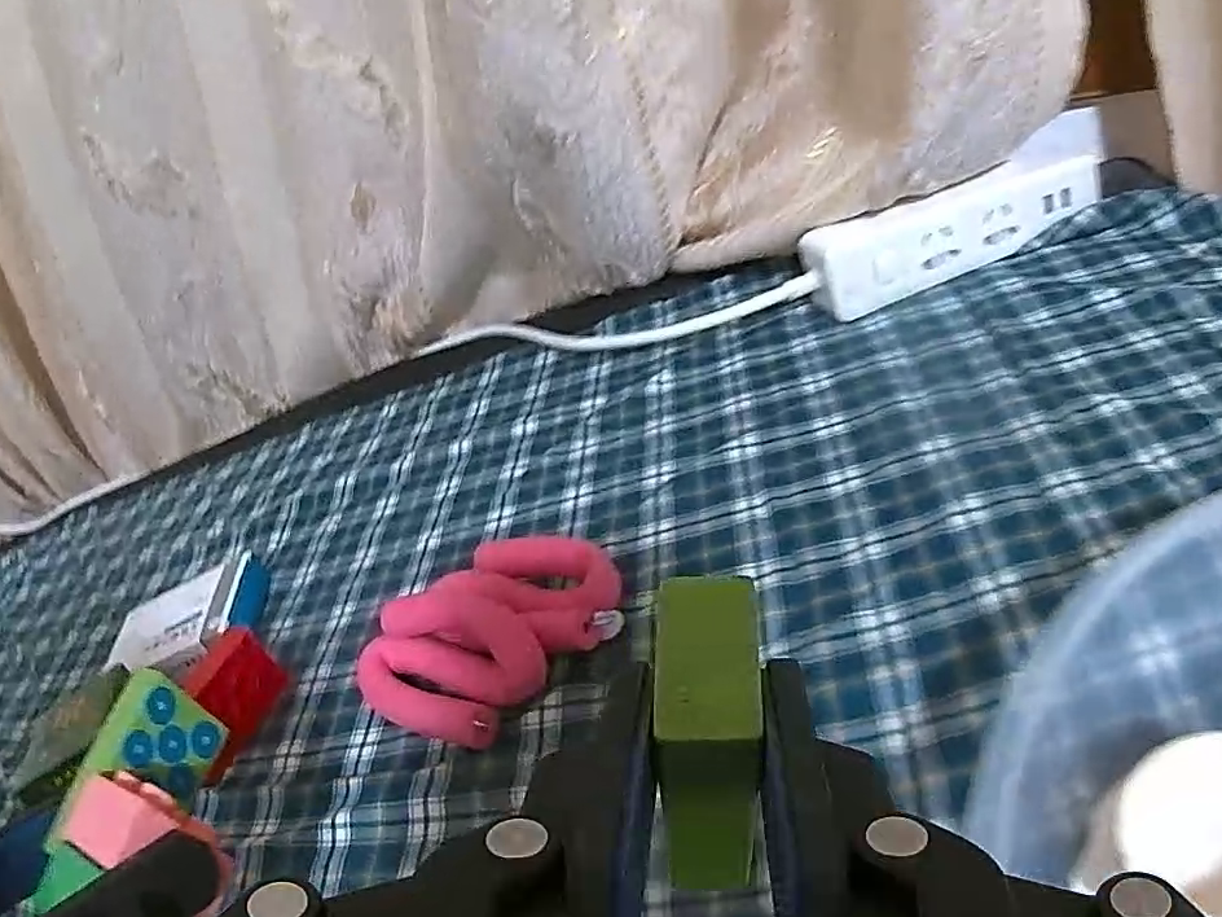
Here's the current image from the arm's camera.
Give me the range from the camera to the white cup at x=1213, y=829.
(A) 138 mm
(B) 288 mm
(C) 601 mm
A

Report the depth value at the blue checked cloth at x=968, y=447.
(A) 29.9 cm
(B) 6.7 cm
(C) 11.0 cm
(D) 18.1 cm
A

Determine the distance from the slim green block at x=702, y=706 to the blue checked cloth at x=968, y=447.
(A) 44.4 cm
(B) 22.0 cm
B

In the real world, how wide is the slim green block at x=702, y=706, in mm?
15 mm

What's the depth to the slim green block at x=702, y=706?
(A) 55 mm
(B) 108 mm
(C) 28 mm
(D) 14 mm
B

